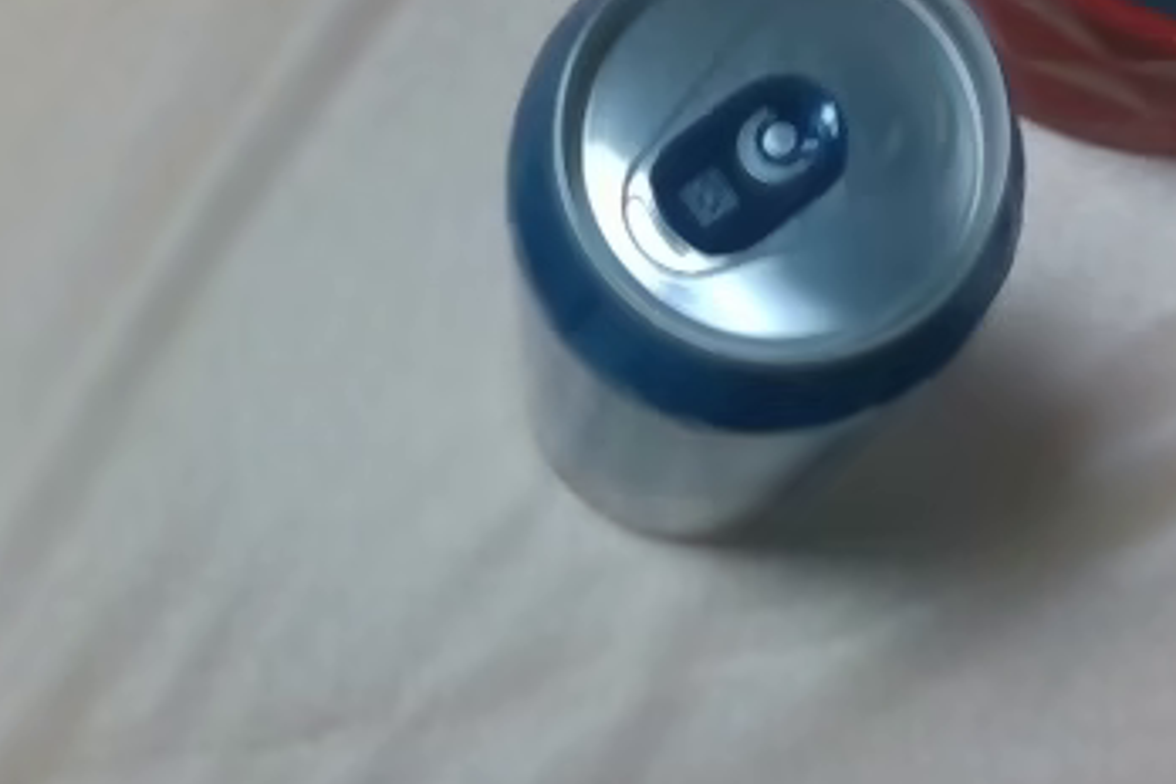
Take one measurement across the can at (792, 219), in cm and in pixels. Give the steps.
True size ≈ 6.1 cm
Opposite edges: (513, 248), (1018, 196)
Apparent size = sqrt((1018 - 513)^2 + (248 - 196)^2) = 508 px
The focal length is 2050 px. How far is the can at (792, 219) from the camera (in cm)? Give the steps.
Depth = focal length * true size / apparent size = 2050 * 6.1 / 508 = 24.6 cm
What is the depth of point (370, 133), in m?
0.417
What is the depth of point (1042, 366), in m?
0.412
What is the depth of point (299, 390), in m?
0.410
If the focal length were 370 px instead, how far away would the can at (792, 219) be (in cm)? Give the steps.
Depth = focal length * true size / apparent size = 370 * 6.1 / 508 = 4.4 cm
